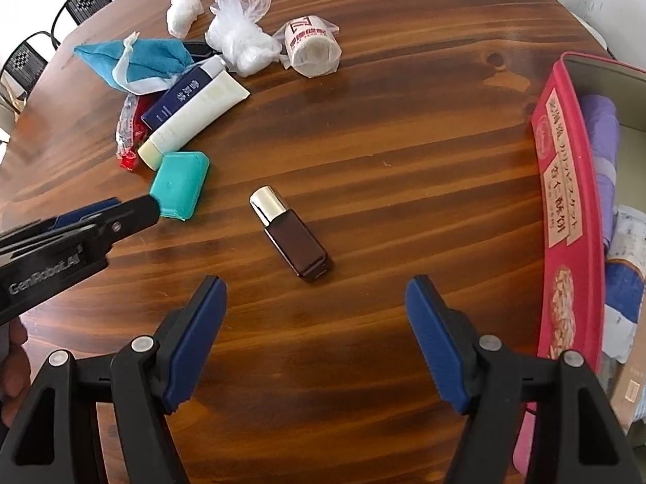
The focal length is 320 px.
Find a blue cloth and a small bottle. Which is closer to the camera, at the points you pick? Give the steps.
Blue cloth: pixel (157, 57), depth ≈ 23.5 cm
Small bottle: pixel (285, 228), depth ≈ 16.8 cm
Depths: 16.8 < 23.5
Closer: small bottle
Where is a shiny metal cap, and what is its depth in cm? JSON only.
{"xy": [265, 201], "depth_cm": 17.9}
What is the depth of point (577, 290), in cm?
10.0
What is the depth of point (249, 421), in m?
0.142
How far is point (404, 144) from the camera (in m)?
0.196
